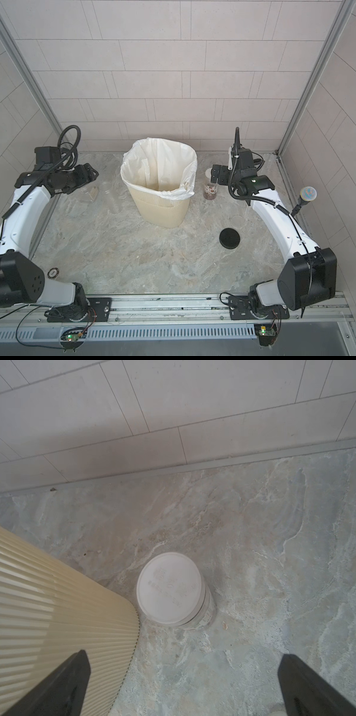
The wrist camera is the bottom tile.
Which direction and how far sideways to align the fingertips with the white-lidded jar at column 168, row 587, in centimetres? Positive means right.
-1.5

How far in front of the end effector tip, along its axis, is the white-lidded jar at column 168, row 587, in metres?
0.089

